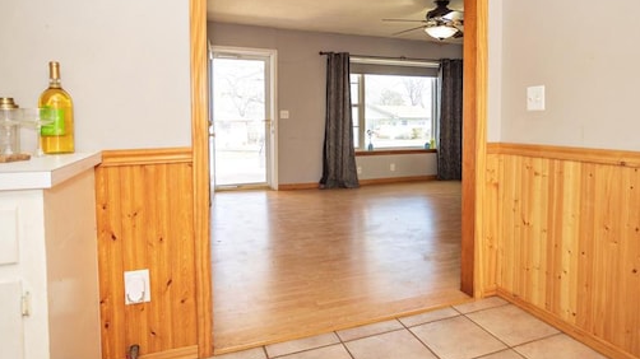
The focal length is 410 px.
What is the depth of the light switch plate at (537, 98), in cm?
209.0
